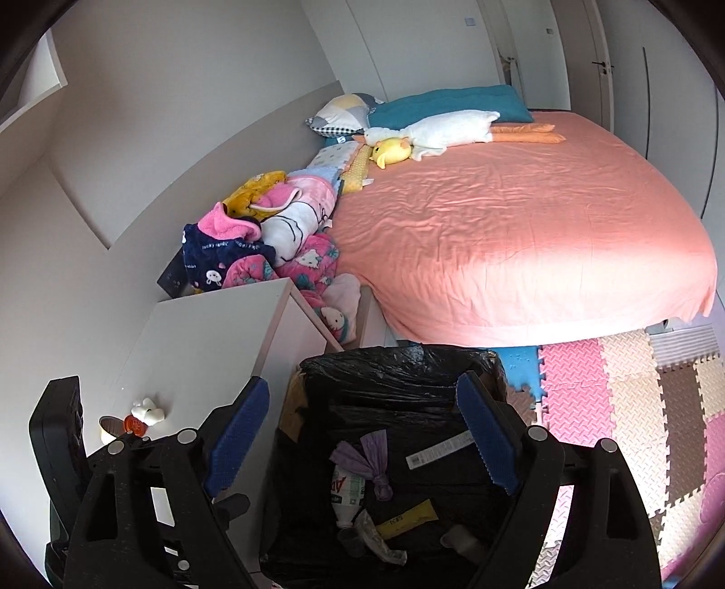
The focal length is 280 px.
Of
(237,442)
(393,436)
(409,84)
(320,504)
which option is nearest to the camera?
(237,442)

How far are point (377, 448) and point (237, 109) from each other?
1.348 metres

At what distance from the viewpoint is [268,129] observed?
112.3 centimetres

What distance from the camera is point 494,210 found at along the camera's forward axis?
2.704 ft

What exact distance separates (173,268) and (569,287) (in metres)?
1.180

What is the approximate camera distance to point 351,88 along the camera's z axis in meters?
2.083

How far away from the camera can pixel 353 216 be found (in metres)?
1.041

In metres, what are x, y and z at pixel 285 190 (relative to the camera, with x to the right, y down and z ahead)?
(-0.265, -0.388, 0.865)

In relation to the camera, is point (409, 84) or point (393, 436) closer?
point (393, 436)

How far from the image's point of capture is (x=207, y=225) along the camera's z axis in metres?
0.638

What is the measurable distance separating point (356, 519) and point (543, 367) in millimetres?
844

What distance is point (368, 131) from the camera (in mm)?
1396

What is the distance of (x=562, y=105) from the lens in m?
2.183

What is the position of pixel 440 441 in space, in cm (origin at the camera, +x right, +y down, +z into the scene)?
(14.4, 25.6, 46.4)

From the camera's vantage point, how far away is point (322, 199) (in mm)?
967

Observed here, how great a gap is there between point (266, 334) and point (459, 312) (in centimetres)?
63.1

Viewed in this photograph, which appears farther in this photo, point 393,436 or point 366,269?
point 366,269
